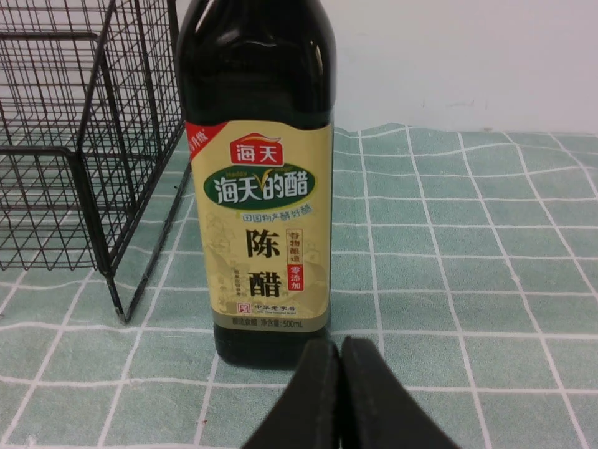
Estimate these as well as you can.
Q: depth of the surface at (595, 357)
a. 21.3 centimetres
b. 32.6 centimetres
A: b. 32.6 centimetres
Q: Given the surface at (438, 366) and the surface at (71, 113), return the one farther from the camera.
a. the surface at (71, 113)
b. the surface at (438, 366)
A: a. the surface at (71, 113)
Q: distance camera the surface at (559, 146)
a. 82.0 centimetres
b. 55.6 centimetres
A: b. 55.6 centimetres
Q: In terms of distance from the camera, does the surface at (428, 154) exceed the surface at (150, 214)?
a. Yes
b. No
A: a. Yes
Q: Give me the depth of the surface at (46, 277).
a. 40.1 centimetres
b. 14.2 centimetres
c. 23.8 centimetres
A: a. 40.1 centimetres
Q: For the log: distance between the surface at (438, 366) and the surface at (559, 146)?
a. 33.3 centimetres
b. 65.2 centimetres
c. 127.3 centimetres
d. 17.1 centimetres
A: a. 33.3 centimetres
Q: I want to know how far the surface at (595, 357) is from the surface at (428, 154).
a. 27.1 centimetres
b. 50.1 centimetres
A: a. 27.1 centimetres
